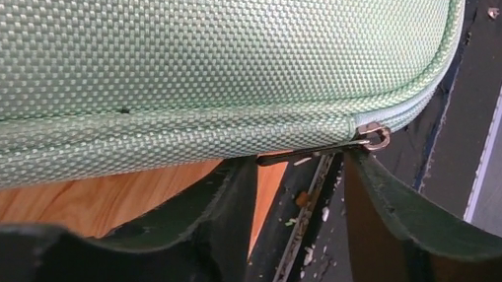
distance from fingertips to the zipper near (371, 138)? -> 3.2 cm away.
